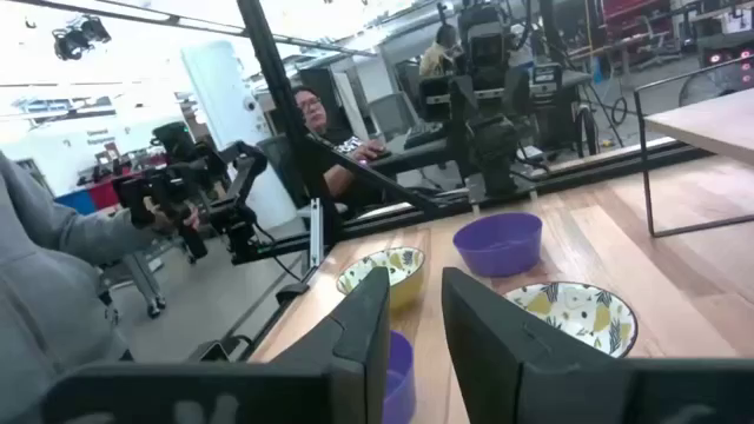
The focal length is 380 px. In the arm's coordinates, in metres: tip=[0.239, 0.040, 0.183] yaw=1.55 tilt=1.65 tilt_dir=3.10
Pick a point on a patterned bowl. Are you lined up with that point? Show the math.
Patterned bowl: at (582, 310)
Going straight down, the gripper lands: below the image
Error right in the image ~ 0.127 m
Error up in the image ~ 0.188 m
Image right, in the arm's axes = (cos(yaw), sin(yaw)) = (cos(1.55), sin(1.55)) = (0.021, 1.000)
Image up, in the arm's axes = (-sin(yaw), cos(yaw)) = (-1.000, 0.021)
Move = error right * image right + error up * image up = 0.127 * (0.021, 1.000) + 0.188 * (-1.000, 0.021) = (-0.185, 0.131) m
New position = tip + move = (0.239, 0.040) + (-0.185, 0.131) = (0.054, 0.171) m
Length of the move = sqrt((-0.185)**2 + 0.131**2) = 0.227 m
Lined up (within 0.02 m)? 0.227 >= 0.02, so no
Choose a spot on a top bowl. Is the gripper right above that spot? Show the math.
Top bowl: at (503, 251)
Going straight down, the gripper lands: below the image
Error right in the image ~ 0.106 m
Error up in the image ~ 0.335 m
Image right, in the arm's axes = (cos(yaw), sin(yaw)) = (cos(1.55), sin(1.55)) = (0.021, 1.000)
Image up, in the arm's axes = (-sin(yaw), cos(yaw)) = (-1.000, 0.021)
Move = error right * image right + error up * image up = 0.106 * (0.021, 1.000) + 0.335 * (-1.000, 0.021) = (-0.333, 0.113) m
New position = tip + move = (0.239, 0.040) + (-0.333, 0.113) = (-0.094, 0.153) m
Length of the move = sqrt((-0.333)**2 + 0.113**2) = 0.352 m
Lined up (within 0.02 m)? 0.352 >= 0.02, so no
